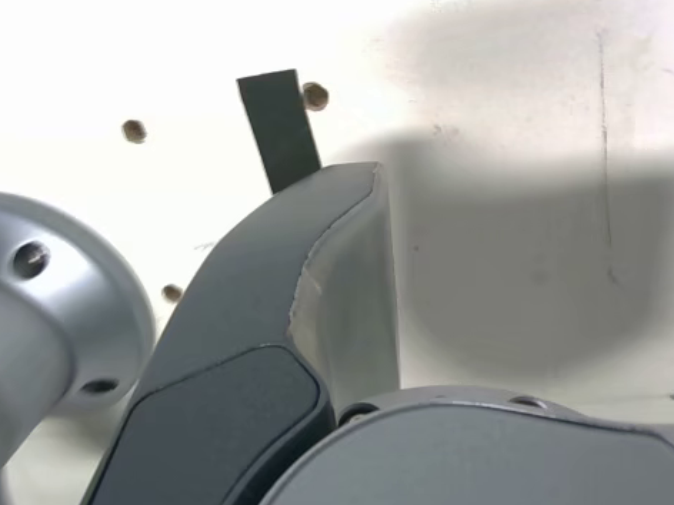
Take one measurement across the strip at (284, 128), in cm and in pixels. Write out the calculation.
Actual size ≈ 2.0 cm
Edge pixels: (254, 137), (309, 122)
Size in pixels = √((309 − 254)² + (137 − 122)²) = 57 px
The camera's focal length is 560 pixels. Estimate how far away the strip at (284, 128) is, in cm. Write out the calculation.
Depth = focal length × actual size / size in pixels = 560 × 2.0 / 57 = 19.6 cm
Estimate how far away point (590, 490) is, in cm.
5.3
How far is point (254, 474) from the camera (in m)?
0.06
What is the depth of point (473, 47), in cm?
16.7
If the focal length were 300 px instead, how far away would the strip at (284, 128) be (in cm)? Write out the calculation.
Depth = focal length × actual size / size in pixels = 300 × 2.0 / 57 = 10.5 cm
